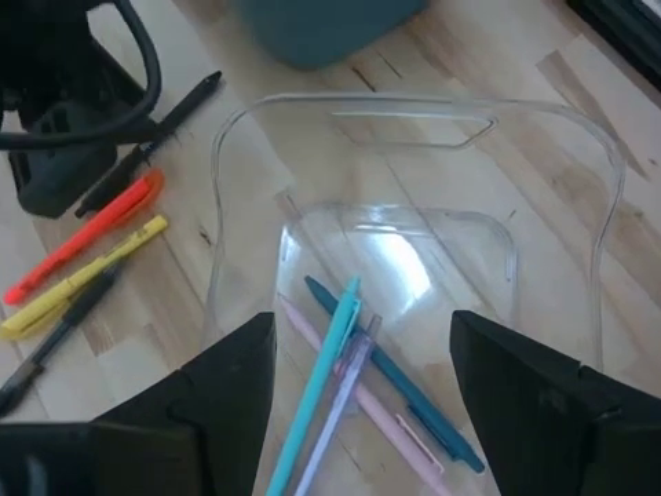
If detections are sorted by top-left-origin y in descending order, which comes first, the teal pen at (344, 316) or the black pen at (103, 194)? Format: JSON
Answer: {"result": "the teal pen"}
Would moving the yellow pen at (24, 318) a bit to the right, as the camera sees it, bring it sideways closer to the teal pen at (344, 316)? Format: JSON
Answer: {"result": "yes"}
Is it wrong to say the yellow pen at (24, 318) isn't to the right of the orange pen at (137, 197)? Format: JSON
Answer: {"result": "no"}
Seen by the camera, which item is not farther right, the orange pen at (137, 197) or the teal pen at (344, 316)? Format: JSON
Answer: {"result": "the orange pen"}
If the image were rotated by four quarter turns, would the black pen at (103, 194) sit on the left or right? Format: JSON
Answer: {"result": "left"}
